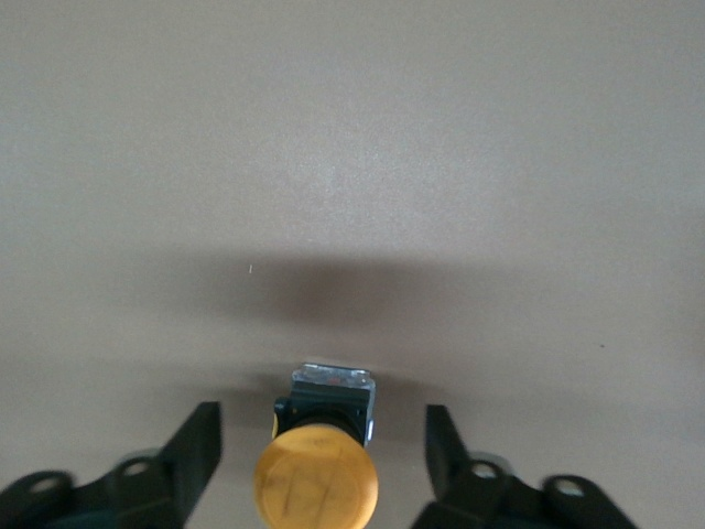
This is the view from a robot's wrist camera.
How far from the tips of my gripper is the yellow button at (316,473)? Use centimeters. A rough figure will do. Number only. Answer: 4
